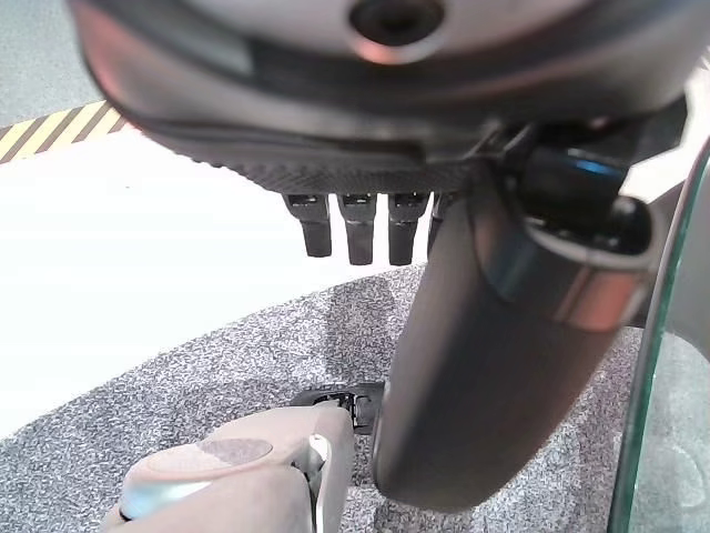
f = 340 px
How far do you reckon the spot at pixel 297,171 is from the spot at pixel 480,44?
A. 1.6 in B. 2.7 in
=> A. 1.6 in
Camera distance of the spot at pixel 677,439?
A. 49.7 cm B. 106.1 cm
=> A. 49.7 cm
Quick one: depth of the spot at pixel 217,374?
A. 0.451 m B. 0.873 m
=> A. 0.451 m
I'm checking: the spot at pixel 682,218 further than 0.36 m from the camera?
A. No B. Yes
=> A. No
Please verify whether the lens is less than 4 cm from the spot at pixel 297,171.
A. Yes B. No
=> B. No
